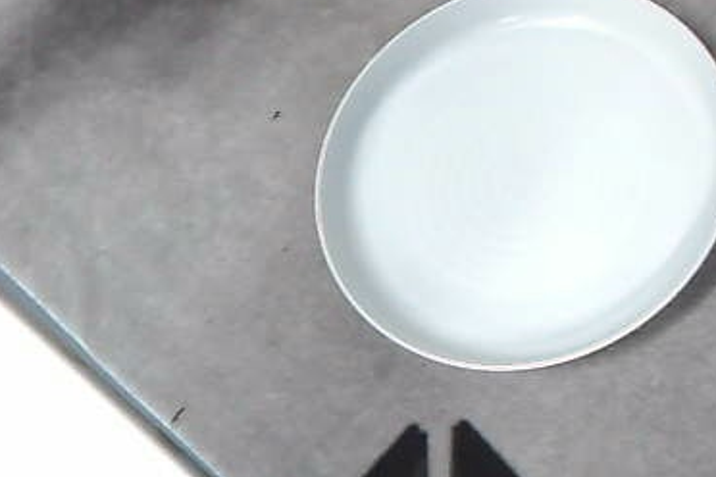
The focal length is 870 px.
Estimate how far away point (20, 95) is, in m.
0.521
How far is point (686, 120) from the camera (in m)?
0.368
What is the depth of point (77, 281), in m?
0.456
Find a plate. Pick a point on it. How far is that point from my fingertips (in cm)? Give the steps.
Where the fingertips would meet: pixel (441, 451), depth ≈ 12.3 cm
Plate: pixel (528, 160), depth ≈ 38.8 cm
Forward = object depth - fingertip depth = 38.8 - 12.3 = 26.5 cm
Right of the fingertips ≈ 4.1 cm
Down from the fingertips ≈ -6.7 cm
Straight-line distance = √(forward² + right² + down²) = √(26.5² + 4.1² + (-6.7)²) = 27.6 cm
